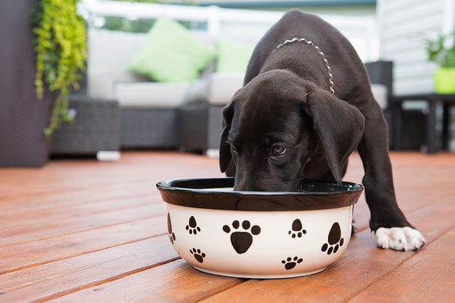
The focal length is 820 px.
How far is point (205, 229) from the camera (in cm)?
101.7
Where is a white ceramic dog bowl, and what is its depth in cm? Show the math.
Position in the image: (259, 226)
Opposite edges: (168, 223), (350, 229)
Apparent size = sqrt((350 - 168)**2 + (229 - 223)**2) = 182 px
Physical size ~ 22.4 cm
Depth = focal length * physical size / apparent size = 820 * 22.4 / 182 = 100.9 cm
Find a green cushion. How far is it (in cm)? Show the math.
Position in the image: (171, 53)
Opposite edges: (134, 55), (215, 53)
Apparent size = sqrt((215 - 134)**2 + (55 - 53)**2) = 81 px
Physical size ~ 39.0 cm
Depth = focal length * physical size / apparent size = 820 * 39.0 / 81 = 394.8 cm
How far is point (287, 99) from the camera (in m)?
1.143
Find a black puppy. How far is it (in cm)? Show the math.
Position in the image: (311, 122)
Opposite edges: (260, 42), (396, 249)
Apparent size = sqrt((396 - 260)**2 + (249 - 42)**2) = 248 px
Physical size ~ 35.9 cm
Depth = focal length * physical size / apparent size = 820 * 35.9 / 248 = 118.7 cm
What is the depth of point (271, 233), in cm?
99.9
